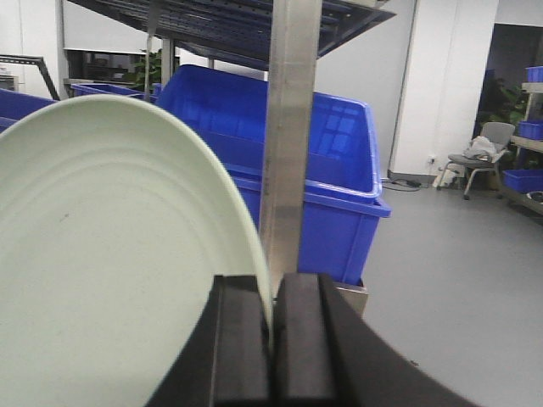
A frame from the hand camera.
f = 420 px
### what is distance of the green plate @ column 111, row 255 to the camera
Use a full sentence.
In camera coordinates, the green plate @ column 111, row 255 has a depth of 16.3 centimetres.

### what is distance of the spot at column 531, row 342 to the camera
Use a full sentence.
In camera coordinates, the spot at column 531, row 342 has a depth of 187.3 centimetres.

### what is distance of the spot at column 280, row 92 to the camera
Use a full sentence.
In camera coordinates, the spot at column 280, row 92 has a depth of 57.0 centimetres.

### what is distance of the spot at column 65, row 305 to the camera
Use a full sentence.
In camera coordinates, the spot at column 65, row 305 has a depth of 16.5 centimetres.

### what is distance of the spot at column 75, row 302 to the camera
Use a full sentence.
In camera coordinates, the spot at column 75, row 302 has a depth of 16.5 centimetres.

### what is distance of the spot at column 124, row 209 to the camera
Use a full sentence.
In camera coordinates, the spot at column 124, row 209 has a depth of 16.4 centimetres.

